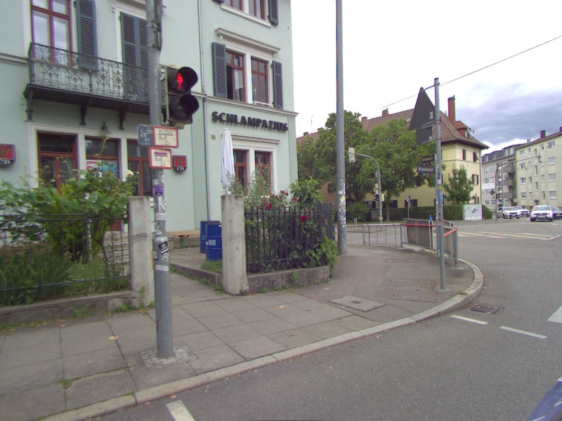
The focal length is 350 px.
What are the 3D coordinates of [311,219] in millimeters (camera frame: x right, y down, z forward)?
(626, 176, 7110)

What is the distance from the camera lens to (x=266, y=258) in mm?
6674

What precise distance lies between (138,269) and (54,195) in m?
3.70

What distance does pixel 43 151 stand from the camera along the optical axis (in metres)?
9.12

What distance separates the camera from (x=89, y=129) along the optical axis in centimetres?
957

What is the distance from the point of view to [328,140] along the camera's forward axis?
4269 cm

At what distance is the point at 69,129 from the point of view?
933 cm

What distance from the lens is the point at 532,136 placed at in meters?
74.4

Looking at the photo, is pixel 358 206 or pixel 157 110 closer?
pixel 157 110

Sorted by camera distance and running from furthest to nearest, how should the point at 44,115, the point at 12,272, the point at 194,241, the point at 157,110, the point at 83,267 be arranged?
the point at 194,241 → the point at 44,115 → the point at 83,267 → the point at 12,272 → the point at 157,110

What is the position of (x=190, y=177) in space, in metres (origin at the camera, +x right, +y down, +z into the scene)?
(-2.97, -1.05, 11.56)

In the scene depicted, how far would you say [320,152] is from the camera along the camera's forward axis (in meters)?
44.0

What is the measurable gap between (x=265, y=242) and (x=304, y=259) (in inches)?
37.2

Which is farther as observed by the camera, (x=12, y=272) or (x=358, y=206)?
(x=358, y=206)

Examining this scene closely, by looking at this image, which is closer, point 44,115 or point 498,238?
point 44,115

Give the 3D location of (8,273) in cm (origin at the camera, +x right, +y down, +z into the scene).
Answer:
(-340, 75, 444)

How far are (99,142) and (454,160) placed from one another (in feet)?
131

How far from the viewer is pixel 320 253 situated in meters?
7.18

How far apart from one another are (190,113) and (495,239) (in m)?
16.7

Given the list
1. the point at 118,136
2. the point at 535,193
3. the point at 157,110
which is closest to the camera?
the point at 157,110

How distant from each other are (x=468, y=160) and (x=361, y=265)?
40.8 metres

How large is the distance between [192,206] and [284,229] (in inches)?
218

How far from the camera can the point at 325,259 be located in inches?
291
